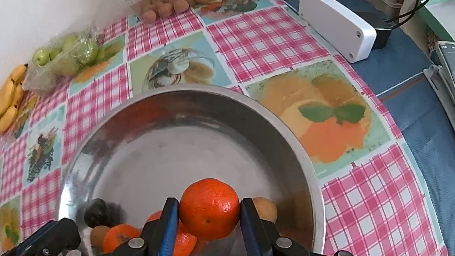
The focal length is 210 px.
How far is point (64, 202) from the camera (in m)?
0.170
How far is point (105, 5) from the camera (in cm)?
32.7
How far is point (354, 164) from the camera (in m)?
0.145
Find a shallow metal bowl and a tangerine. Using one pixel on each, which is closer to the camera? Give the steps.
Shallow metal bowl: at (174, 136), depth: about 19.7 cm
Tangerine: at (208, 204), depth: about 11.2 cm
Compare the depths: 11.2 < 19.7
Closer to the camera: tangerine
